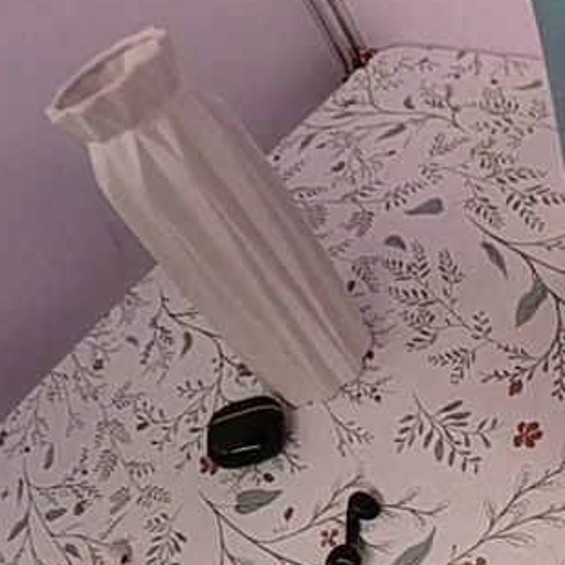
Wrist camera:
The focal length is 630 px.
Comparing the real sizes of the white vase and the closed black case at 246,430, the larger is the white vase.
Left/right direction to push the black earbuds to the white vase: left.
The closed black case at 246,430, as compared with the black earbuds, is found further to the left in the image.
The way the closed black case at 246,430 must go, vertically in the frame, to land at the white vase is up.
Toward the closed black case at 246,430, the black earbuds must move in the image in this vertical direction: up.
